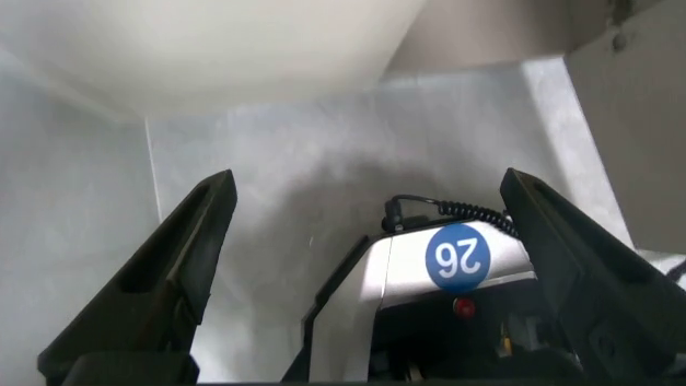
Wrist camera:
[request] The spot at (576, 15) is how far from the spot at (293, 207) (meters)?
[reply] 0.631
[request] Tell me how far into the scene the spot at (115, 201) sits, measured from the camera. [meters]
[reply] 0.508
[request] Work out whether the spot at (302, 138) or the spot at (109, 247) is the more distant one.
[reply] spot at (302, 138)
